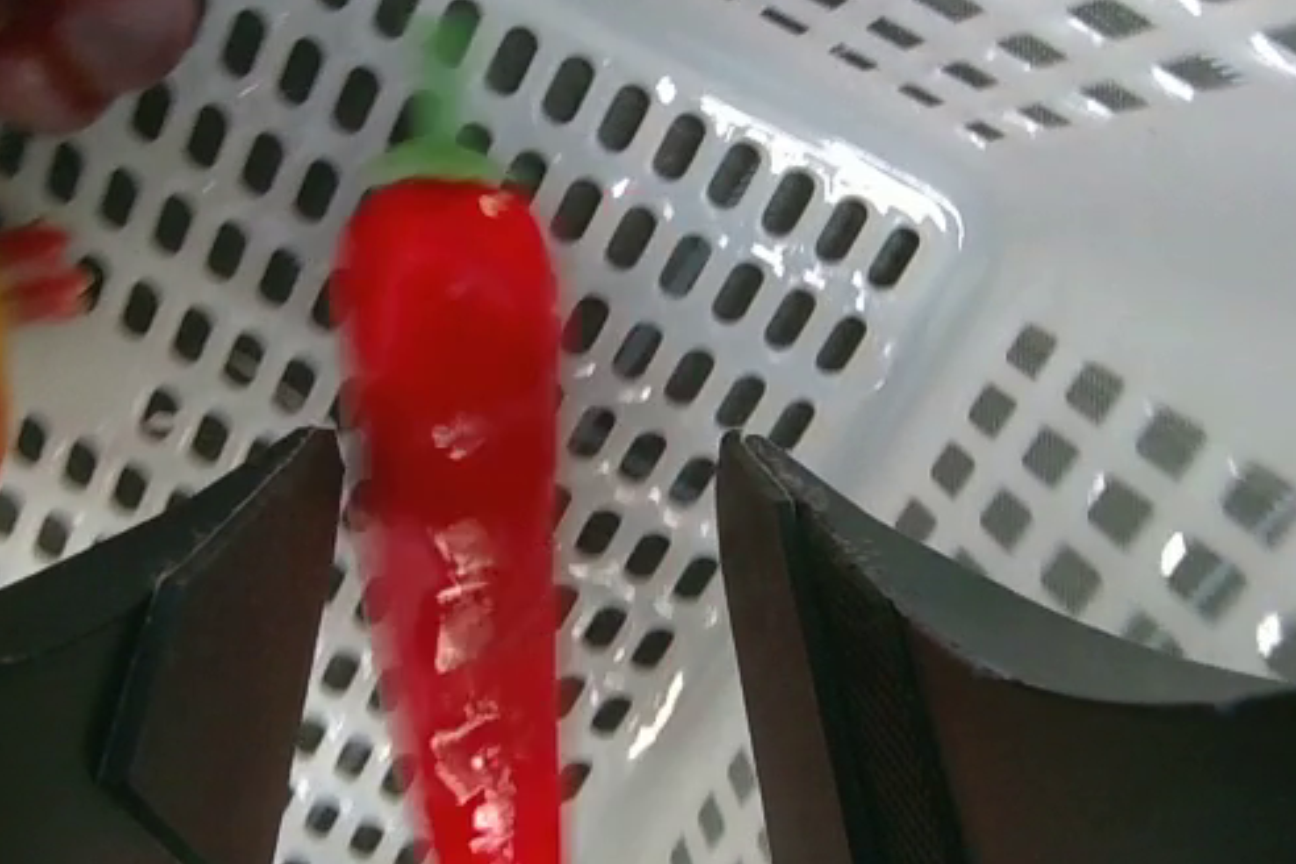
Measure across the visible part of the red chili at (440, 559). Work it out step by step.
Physical size ≈ 2.7 cm
Edges: (367, 565), (550, 551)
Apparent size = √((550 - 367)² + (565 - 551)²) = 184 px
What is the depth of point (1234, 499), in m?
0.110
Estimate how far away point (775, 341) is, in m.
0.167
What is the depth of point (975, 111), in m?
0.136
